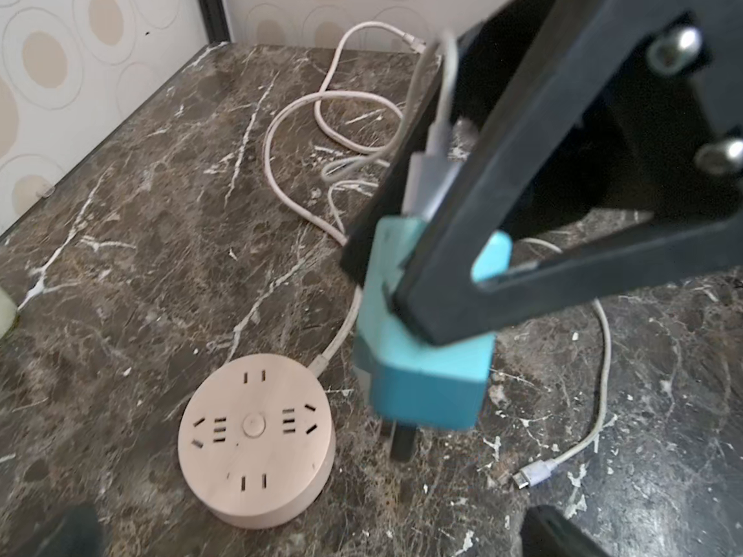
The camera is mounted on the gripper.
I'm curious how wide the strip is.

about 4.0 inches

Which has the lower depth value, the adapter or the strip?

the adapter

